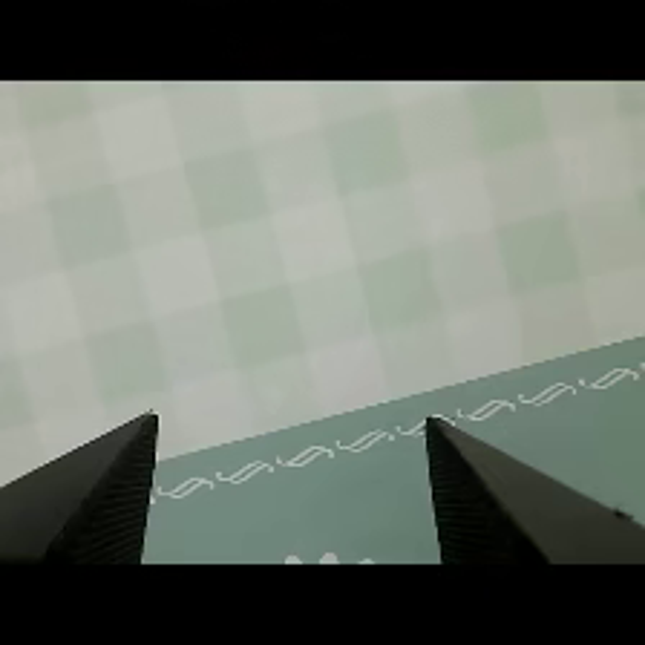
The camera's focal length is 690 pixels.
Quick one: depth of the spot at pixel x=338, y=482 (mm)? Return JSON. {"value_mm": 389}
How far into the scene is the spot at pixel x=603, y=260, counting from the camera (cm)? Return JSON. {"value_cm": 38}
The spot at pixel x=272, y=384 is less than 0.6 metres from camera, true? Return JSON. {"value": true}
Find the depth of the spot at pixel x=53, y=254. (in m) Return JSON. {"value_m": 0.38}
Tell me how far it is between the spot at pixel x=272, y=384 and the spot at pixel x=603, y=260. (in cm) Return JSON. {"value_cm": 20}
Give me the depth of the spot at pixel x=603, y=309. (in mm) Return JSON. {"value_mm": 383}
